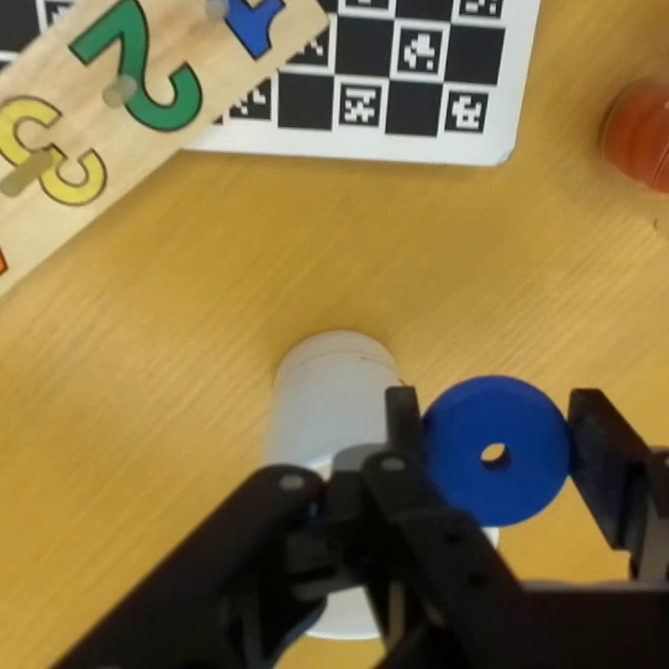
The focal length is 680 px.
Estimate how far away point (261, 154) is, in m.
0.269
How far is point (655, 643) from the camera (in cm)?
8.6
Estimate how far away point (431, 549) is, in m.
0.094
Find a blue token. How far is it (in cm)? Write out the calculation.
Location: (497, 418)
Edge pixels: (483, 376), (513, 525)
Size in the image = sqrt((513 - 483)**2 + (525 - 376)**2) = 152 px
Real size ~ 3.7 cm
Distance from the camera = focal length * real size / size in the image = 680 * 3.7 / 152 = 16.6 cm
